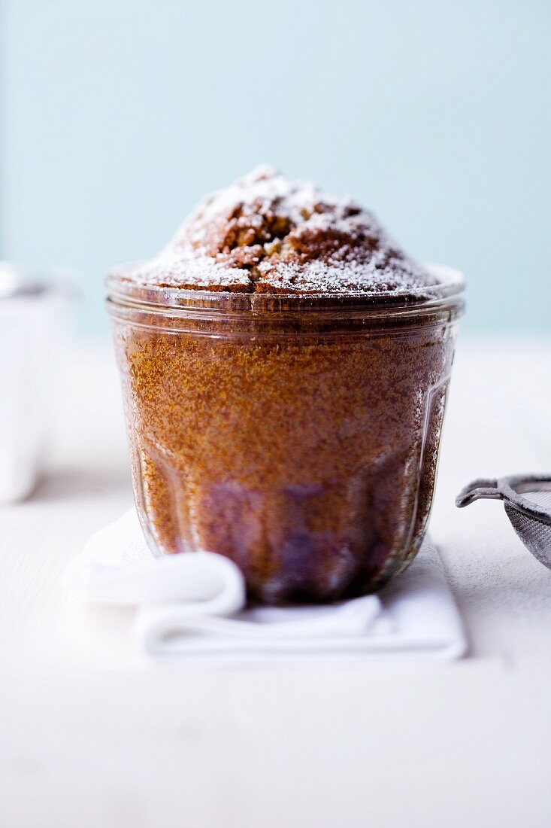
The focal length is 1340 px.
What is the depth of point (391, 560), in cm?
39.6
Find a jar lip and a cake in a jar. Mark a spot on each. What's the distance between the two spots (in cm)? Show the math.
Jar lip: at (289, 299), depth: about 36.1 cm
Cake in a jar: at (284, 388), depth: about 36.5 cm
Difference in the image plane: about 2.4 cm
Depth difference = 36.5 - 36.1 = 0.4 cm
Straight-line distance = sqrt(difference in the image plane^2 + depth difference^2) = sqrt(2.4^2 + 0.4^2) = 2.4 cm
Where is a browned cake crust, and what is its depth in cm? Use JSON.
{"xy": [280, 245], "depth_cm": 39.0}
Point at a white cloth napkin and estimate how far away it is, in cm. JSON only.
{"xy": [260, 631], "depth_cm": 36.3}
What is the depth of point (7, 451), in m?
0.512
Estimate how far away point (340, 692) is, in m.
0.349
